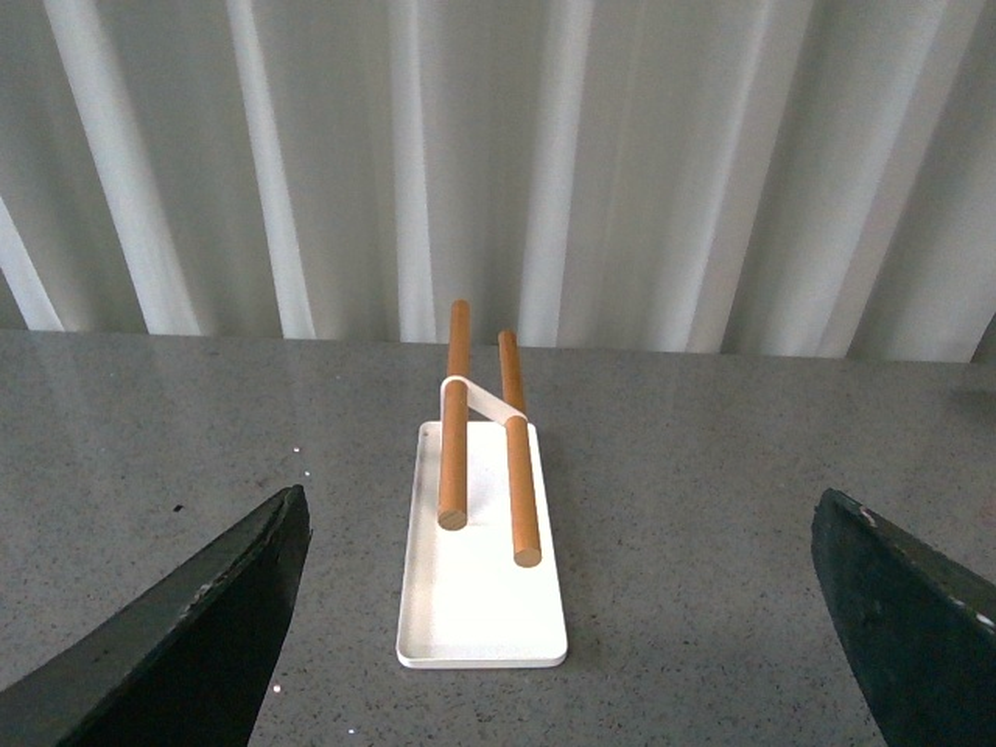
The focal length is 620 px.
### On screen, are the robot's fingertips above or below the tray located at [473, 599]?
In the picture, the robot's fingertips are above the tray located at [473, 599].

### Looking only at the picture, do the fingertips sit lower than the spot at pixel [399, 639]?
No.

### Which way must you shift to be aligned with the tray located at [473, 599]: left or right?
Left for the tray located at [473, 599].

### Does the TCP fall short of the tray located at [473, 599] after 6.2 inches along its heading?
Yes

